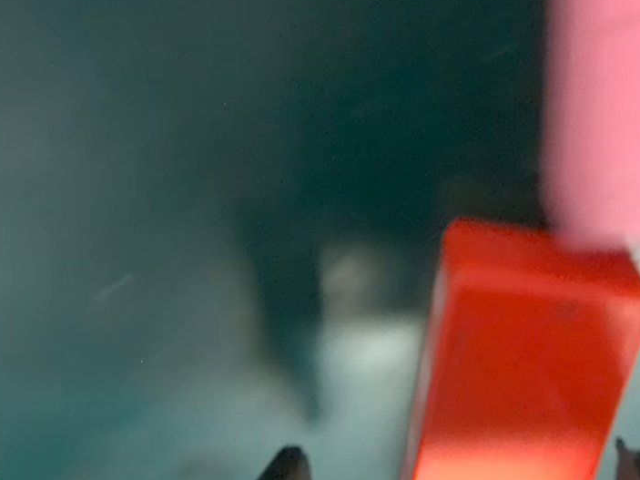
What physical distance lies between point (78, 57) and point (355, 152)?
1.45 inches

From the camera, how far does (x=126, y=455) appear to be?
0.387ft

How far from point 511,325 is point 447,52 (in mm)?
33

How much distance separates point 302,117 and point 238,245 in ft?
0.07

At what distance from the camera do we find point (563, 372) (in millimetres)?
76

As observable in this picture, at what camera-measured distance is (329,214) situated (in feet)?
0.29

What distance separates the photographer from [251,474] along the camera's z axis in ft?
0.38

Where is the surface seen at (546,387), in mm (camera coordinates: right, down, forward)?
(30, 18, 77)

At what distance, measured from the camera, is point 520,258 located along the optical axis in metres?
0.07

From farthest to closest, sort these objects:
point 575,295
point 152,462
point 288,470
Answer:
point 152,462, point 288,470, point 575,295

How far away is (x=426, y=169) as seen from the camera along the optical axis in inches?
3.31

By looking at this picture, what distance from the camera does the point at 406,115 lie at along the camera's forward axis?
3.17 inches

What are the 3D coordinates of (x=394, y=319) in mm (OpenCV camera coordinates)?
(12, 11, 97)

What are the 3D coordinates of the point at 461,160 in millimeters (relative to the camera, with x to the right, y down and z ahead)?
(20, -10, 82)

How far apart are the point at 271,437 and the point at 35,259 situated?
4.5cm

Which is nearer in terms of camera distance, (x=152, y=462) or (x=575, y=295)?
(x=575, y=295)

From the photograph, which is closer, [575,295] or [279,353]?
[575,295]

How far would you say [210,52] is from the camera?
8.2cm

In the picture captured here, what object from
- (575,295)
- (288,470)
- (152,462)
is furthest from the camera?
(152,462)

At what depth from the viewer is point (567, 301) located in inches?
2.81

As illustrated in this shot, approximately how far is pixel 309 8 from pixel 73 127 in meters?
0.04
